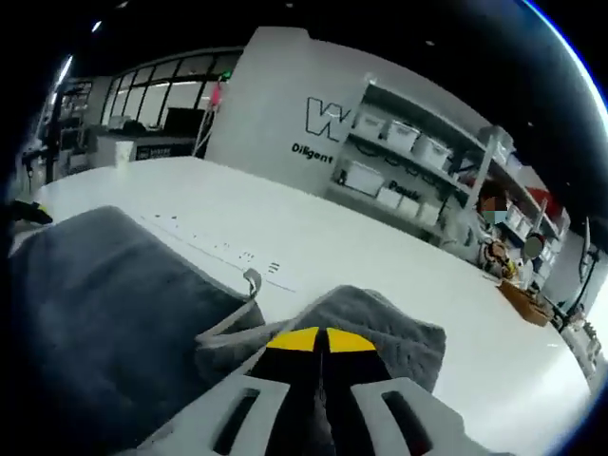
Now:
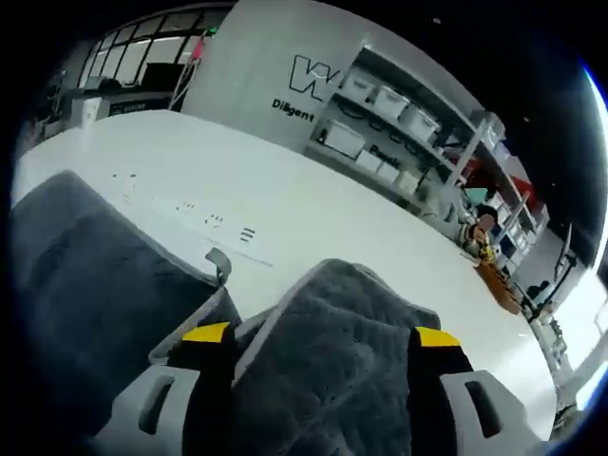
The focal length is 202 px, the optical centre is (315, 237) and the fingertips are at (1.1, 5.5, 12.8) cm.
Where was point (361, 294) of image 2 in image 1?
[368, 311]
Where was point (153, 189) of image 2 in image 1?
[193, 229]
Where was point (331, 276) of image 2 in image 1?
[342, 298]
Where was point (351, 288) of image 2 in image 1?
[359, 306]
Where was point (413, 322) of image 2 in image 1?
[417, 335]
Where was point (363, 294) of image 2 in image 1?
[370, 312]
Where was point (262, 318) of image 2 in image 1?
[281, 325]
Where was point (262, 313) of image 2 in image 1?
[282, 322]
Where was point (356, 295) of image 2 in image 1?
[363, 312]
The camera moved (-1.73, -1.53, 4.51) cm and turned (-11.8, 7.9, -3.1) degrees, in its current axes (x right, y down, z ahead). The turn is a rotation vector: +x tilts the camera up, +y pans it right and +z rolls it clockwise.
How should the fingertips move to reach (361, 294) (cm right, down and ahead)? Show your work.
Match in image 1: (368, 311)
Lens distortion: too large to triangulate
Estimated depth ≈ 20.2 cm
Right of the camera ≈ 4.8 cm
Down from the camera ≈ 6.0 cm
From the fingertips = (right, down, depth) - fingertips = (4.8, 6.0, 20.2) - (1.1, 5.5, 12.8) = (3.7, 0.5, 7.4) cm
Between the fingers? no
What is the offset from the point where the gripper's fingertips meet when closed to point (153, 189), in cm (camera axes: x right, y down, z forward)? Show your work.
Match in image 1: (193, 229)
Lens distortion: too large to triangulate
Estimated depth ≈ 19.6 cm
Right of the camera ≈ -21.4 cm
Down from the camera ≈ -6.3 cm
From the fingertips = (right, down, depth) - fingertips = (-21.4, -6.3, 19.6) - (1.1, 5.5, 12.8) = (-22.5, -11.8, 6.8) cm
Between the fingers? no
